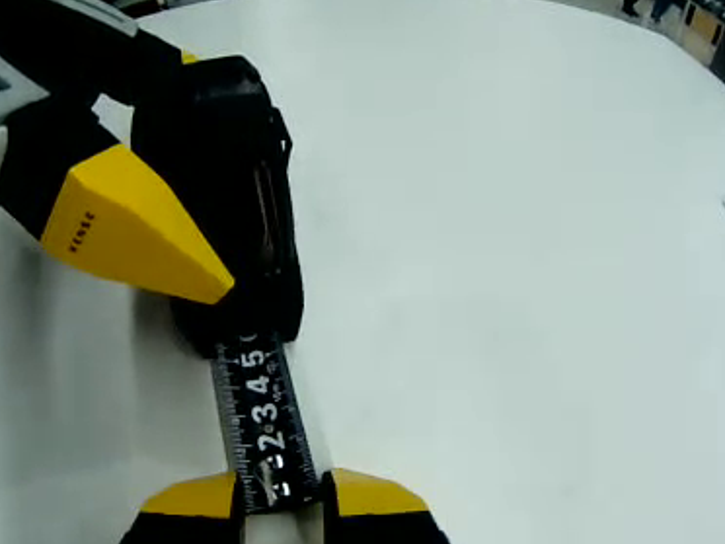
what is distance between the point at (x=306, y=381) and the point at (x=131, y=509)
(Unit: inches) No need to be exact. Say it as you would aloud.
Three inches
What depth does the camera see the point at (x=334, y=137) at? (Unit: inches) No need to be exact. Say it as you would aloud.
Nine inches
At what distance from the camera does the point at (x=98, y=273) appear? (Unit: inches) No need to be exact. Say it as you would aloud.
Three inches
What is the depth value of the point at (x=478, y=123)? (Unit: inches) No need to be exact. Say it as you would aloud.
Ten inches
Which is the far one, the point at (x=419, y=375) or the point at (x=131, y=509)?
The point at (x=419, y=375)
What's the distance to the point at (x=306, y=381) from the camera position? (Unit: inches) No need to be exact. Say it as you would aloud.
Six inches
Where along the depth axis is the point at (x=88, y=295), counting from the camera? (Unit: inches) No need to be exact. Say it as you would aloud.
Six inches
